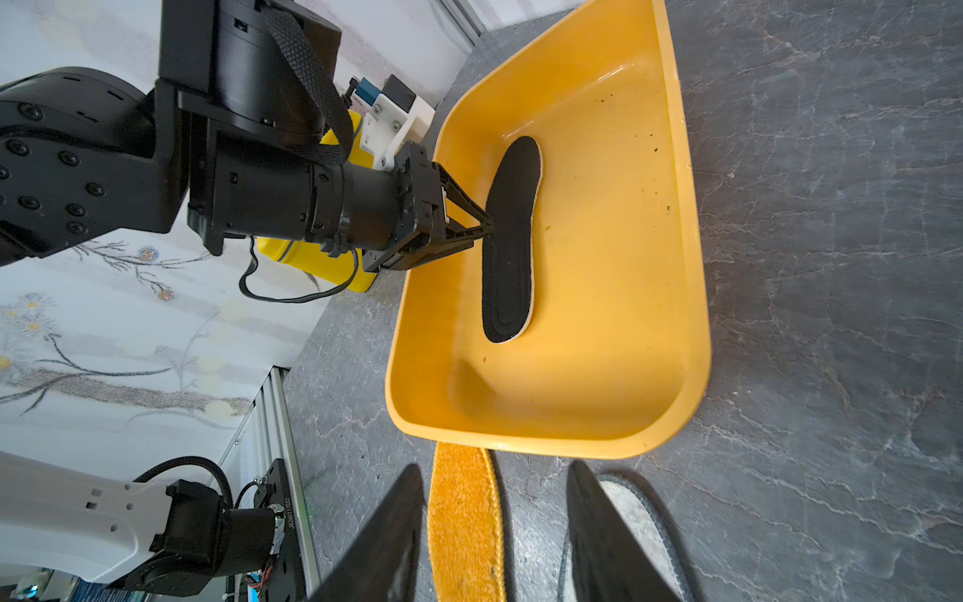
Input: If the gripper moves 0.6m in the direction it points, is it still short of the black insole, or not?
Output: no
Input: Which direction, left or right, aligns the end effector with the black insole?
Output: That's right.
